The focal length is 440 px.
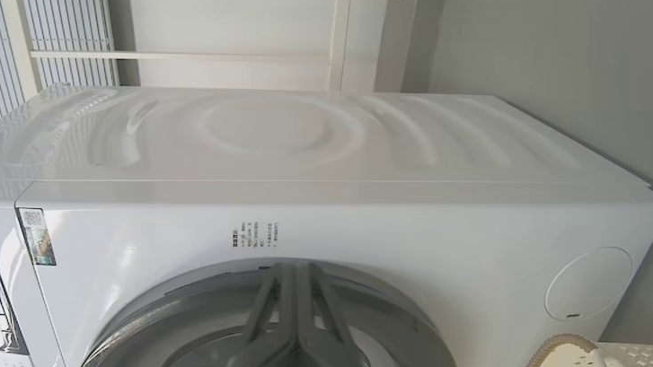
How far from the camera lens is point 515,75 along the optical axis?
0.855 m

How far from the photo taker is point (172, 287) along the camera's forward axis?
0.433 metres

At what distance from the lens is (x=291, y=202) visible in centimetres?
43.6

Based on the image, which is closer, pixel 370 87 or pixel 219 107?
pixel 219 107

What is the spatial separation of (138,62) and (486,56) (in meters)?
0.969

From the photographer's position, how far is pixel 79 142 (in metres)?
0.531

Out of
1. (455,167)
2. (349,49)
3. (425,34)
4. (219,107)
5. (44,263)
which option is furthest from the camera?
(349,49)

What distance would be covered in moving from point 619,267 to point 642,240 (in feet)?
0.127

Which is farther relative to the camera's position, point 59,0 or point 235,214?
point 59,0

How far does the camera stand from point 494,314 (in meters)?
0.536

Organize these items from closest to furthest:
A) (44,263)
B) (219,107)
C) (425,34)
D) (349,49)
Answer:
(44,263)
(219,107)
(425,34)
(349,49)

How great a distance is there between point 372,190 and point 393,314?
133mm

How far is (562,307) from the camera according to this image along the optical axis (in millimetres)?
547

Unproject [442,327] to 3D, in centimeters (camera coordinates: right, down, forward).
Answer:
(13.8, 17.5, 53.3)

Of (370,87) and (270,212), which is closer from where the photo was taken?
(270,212)

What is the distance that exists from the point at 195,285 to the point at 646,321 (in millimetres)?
538

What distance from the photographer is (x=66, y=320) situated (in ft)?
1.472

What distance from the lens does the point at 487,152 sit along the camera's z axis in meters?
0.609

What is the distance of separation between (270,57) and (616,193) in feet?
3.453

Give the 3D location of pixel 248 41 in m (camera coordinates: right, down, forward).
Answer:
(-0.239, -0.417, 1.345)

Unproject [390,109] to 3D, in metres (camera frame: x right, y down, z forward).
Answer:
(0.102, -0.123, 0.775)

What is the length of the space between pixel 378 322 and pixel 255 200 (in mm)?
186

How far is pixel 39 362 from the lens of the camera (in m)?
0.472
